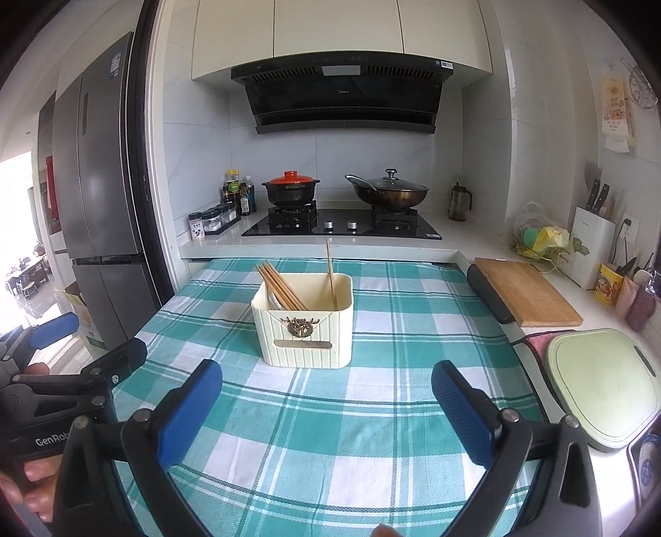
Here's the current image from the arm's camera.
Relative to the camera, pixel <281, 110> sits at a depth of 978 mm.
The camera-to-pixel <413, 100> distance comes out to 872 mm.
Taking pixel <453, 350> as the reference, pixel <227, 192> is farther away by 713 mm.
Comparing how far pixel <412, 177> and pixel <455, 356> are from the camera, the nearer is pixel <455, 356>.
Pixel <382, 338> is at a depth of 498 mm.
